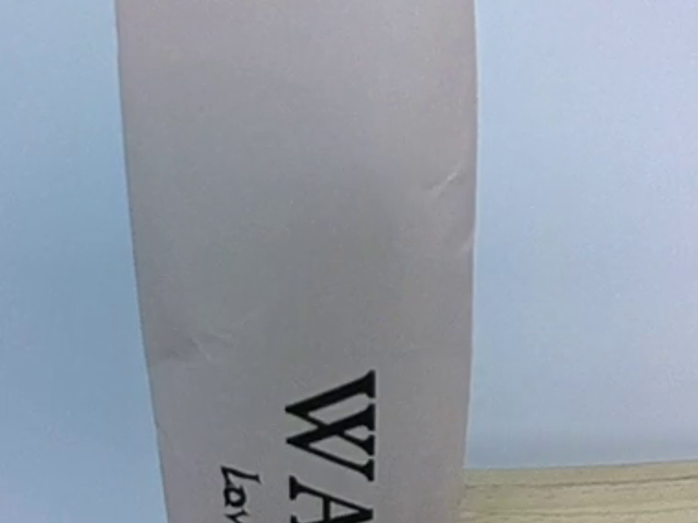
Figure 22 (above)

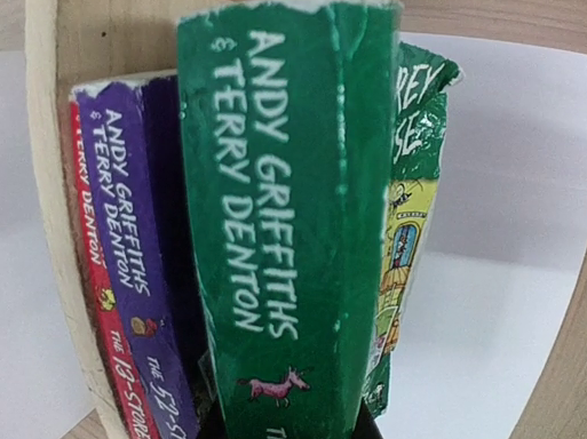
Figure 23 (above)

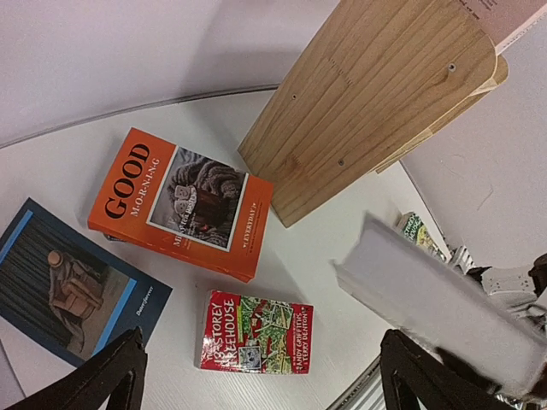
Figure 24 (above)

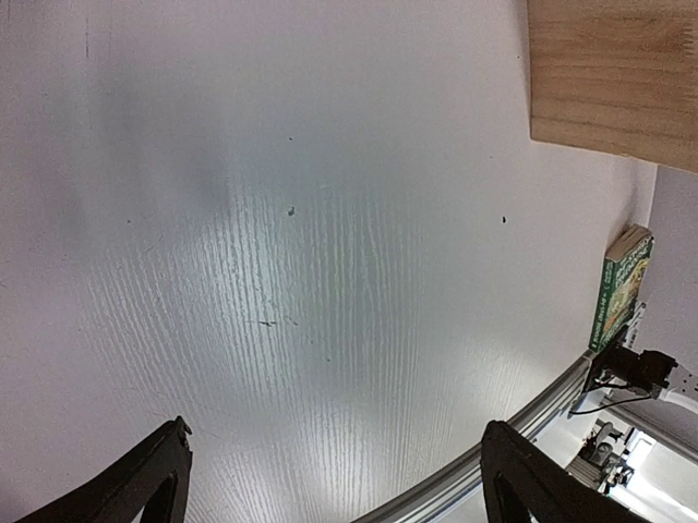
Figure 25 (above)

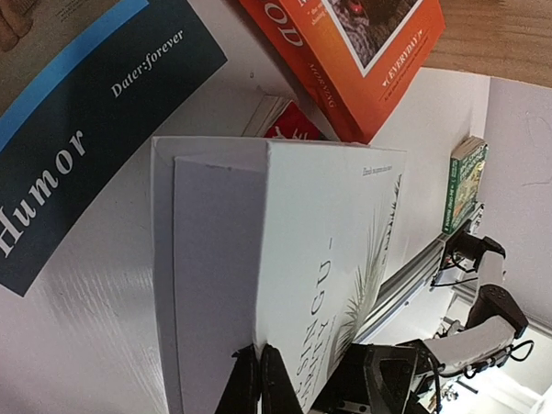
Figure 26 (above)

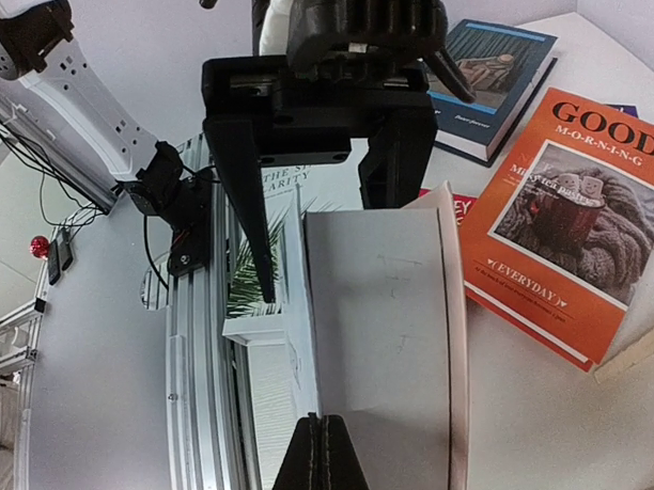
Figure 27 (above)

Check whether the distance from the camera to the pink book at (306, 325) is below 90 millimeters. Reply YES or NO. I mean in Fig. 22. YES.
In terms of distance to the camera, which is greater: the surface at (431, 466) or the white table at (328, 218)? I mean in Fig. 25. The surface at (431, 466) is more distant.
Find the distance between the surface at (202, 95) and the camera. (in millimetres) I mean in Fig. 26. 199 millimeters, roughly.
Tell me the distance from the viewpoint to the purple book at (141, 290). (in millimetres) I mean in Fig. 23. I'd estimate 76 millimeters.
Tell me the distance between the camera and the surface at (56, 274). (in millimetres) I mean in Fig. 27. Maybe 669 millimeters.
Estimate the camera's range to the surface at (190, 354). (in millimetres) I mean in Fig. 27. The camera is 435 millimeters from the surface at (190, 354).
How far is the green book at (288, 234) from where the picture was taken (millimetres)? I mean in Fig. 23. Roughly 53 millimeters.
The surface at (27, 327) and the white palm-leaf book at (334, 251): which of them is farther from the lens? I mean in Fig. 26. The surface at (27, 327) is further.
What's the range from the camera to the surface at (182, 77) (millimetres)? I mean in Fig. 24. Its depth is about 572 millimeters.
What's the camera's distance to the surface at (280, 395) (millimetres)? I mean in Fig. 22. 69 millimeters, roughly.
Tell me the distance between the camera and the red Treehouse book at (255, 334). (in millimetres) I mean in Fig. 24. 445 millimeters, roughly.
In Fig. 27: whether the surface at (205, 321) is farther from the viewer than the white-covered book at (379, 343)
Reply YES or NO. YES.
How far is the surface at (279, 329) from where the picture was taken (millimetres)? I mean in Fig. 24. The depth is 468 millimeters.
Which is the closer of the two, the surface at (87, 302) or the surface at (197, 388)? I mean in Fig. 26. Closer: the surface at (197, 388)
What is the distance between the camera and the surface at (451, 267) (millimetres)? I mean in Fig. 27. It's about 104 millimeters away.
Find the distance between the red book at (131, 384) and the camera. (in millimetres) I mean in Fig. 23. Close to 105 millimeters.
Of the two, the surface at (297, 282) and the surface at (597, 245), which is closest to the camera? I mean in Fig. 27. That would be the surface at (297, 282).
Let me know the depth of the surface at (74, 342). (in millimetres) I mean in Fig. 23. The surface at (74, 342) sits about 110 millimeters away.
